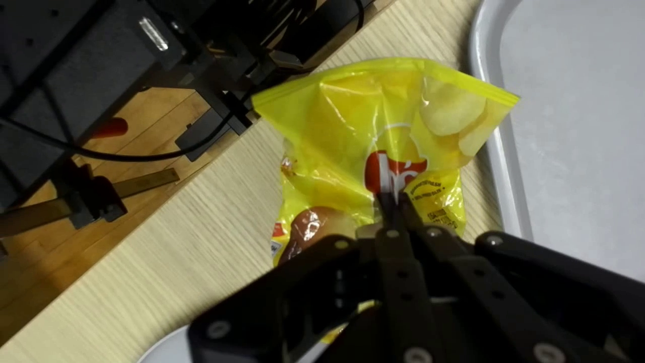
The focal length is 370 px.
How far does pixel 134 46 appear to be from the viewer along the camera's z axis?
22.8 centimetres

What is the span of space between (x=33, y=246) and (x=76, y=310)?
1.117 meters

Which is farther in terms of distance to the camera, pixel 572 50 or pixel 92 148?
pixel 92 148

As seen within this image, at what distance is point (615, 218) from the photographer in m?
0.233

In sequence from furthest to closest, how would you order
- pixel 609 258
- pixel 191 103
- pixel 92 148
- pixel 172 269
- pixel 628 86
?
pixel 92 148 > pixel 191 103 > pixel 172 269 > pixel 609 258 > pixel 628 86

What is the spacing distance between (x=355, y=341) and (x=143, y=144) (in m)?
1.121

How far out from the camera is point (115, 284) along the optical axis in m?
0.295

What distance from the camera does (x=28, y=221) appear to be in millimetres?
285

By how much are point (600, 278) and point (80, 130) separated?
286mm

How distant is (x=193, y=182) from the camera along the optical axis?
0.881ft

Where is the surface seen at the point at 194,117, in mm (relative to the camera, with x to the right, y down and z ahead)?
(-366, -166, 1023)

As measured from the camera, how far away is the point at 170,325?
29.6 cm

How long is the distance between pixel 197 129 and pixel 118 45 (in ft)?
2.600

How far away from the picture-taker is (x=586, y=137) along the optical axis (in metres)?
0.226

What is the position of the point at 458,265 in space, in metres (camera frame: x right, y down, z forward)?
(0.036, 0.024, 0.099)

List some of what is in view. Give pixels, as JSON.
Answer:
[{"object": "bag", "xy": [348, 126]}]

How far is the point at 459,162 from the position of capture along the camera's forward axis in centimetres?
17.2

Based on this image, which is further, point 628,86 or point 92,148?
point 92,148
